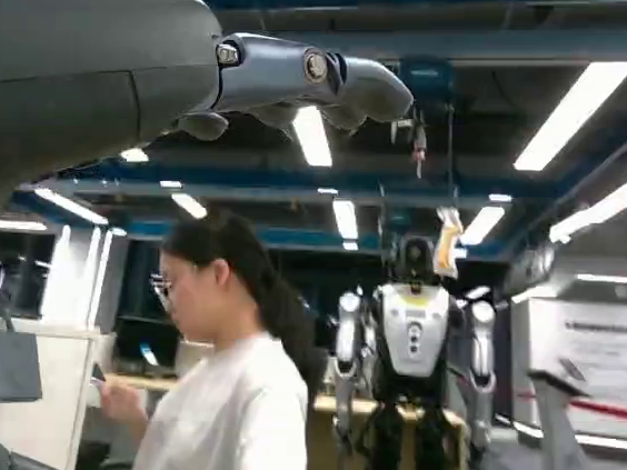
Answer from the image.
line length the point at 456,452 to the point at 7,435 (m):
1.90
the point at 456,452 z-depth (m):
2.00
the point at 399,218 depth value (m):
3.95
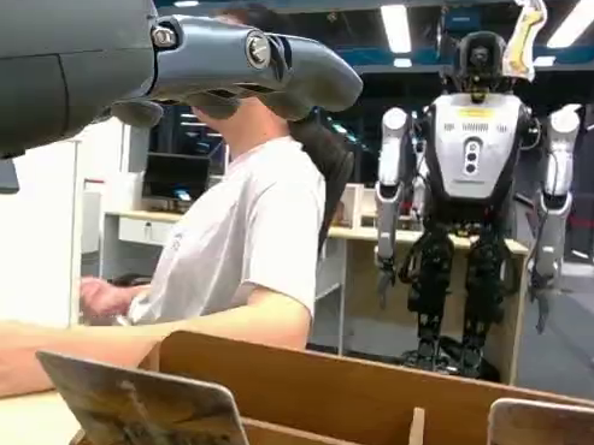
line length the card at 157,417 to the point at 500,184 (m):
1.84
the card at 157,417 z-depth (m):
0.12
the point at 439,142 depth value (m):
1.79
